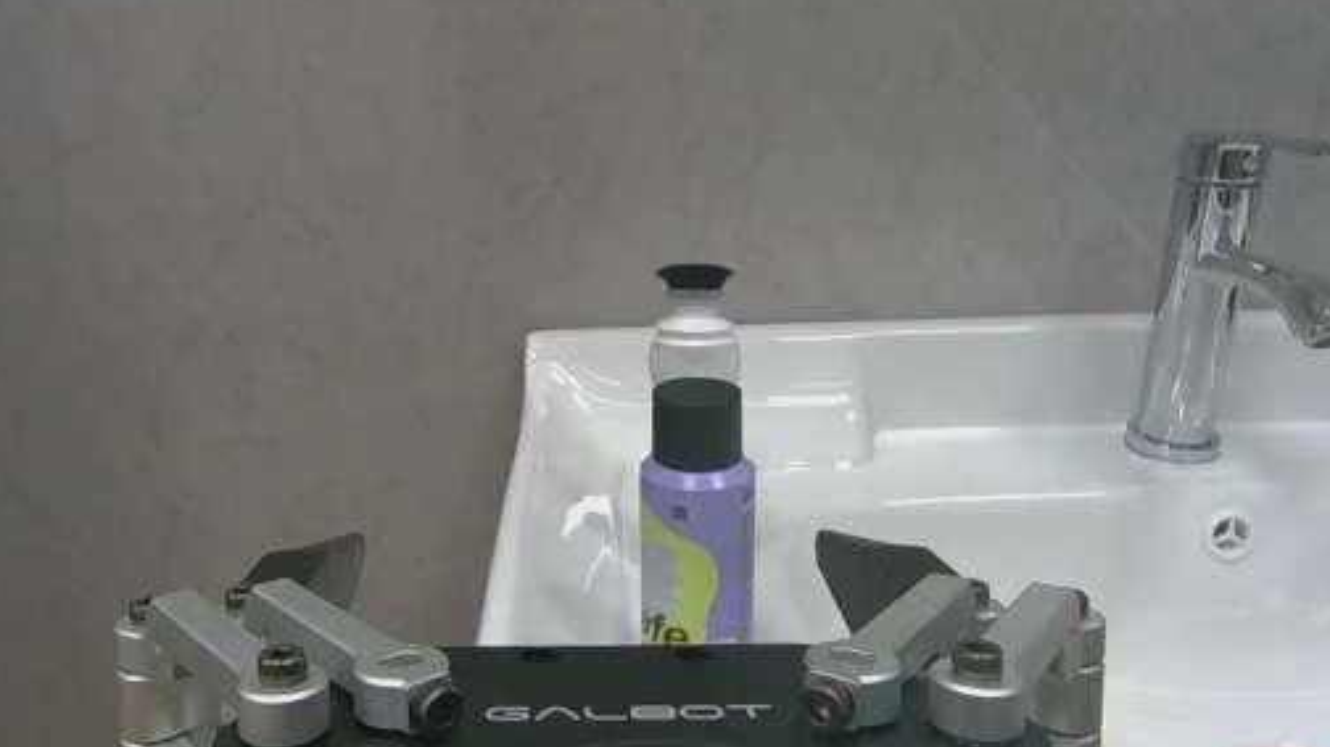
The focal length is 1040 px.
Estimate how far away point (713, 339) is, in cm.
48.1
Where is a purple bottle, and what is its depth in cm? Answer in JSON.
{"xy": [697, 476], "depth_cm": 38.9}
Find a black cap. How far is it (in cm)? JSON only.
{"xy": [697, 410], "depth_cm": 39.0}
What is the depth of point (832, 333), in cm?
66.9
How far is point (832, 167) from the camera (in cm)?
66.1
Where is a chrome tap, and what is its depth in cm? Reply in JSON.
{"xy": [1225, 164], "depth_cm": 55.9}
